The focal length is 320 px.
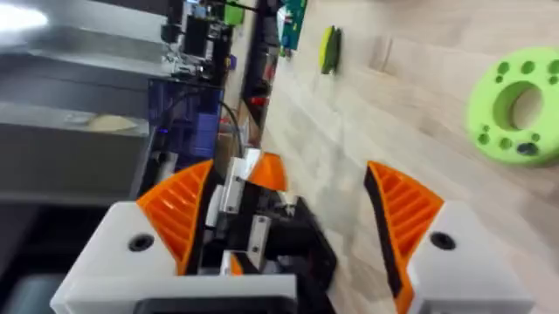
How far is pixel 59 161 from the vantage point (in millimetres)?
3281

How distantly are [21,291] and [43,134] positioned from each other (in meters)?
1.677

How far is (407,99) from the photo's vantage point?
0.394 m

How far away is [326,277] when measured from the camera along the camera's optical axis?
536 millimetres

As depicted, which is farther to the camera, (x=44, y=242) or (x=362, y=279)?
(x=44, y=242)

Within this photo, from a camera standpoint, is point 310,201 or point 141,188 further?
point 310,201

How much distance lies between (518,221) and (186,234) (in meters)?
0.261

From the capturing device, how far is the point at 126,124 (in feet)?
12.149

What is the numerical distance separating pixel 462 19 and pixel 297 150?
0.482 metres

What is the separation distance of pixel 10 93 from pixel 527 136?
445.1 cm

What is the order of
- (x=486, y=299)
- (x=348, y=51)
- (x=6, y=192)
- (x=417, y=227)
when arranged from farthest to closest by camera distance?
(x=6, y=192) → (x=348, y=51) → (x=417, y=227) → (x=486, y=299)

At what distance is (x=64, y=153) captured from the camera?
3304 millimetres

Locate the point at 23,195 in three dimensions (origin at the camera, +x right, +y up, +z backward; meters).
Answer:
(-2.596, -0.434, -3.180)

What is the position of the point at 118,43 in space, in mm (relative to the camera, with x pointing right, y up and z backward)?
(-2019, 1341, -3903)

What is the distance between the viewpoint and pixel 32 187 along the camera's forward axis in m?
3.190

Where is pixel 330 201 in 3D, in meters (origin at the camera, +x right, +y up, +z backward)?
(0.084, -0.088, -0.570)

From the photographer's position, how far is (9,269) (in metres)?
2.738

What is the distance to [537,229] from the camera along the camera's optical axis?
0.239 metres

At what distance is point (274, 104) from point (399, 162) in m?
0.648

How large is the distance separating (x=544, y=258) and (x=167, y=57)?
4236mm

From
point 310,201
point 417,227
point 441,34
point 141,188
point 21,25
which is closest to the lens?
point 417,227

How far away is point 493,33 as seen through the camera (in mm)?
290
